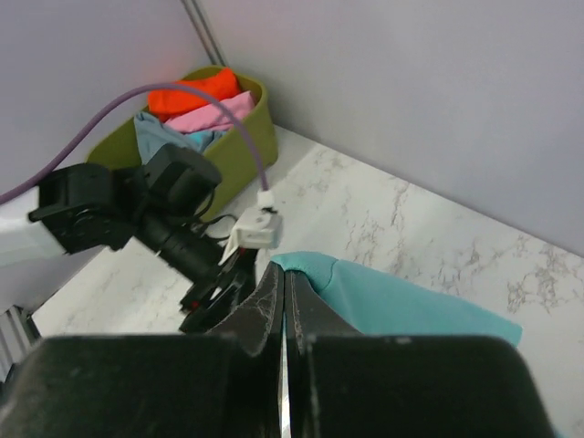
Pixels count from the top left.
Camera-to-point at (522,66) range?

399 mm

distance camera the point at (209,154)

656 mm

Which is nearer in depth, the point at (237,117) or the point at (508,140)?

the point at (508,140)

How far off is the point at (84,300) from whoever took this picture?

754 mm

